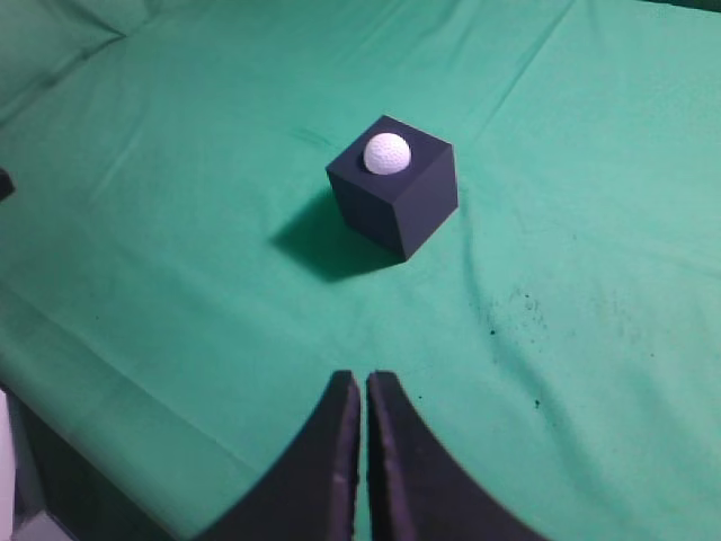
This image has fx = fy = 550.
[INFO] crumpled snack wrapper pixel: crumpled snack wrapper not found
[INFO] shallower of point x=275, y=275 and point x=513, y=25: point x=275, y=275
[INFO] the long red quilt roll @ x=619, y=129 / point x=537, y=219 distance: can't see any long red quilt roll
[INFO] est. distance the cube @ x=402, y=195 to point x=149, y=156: 15.3 in
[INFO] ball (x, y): x=389, y=153
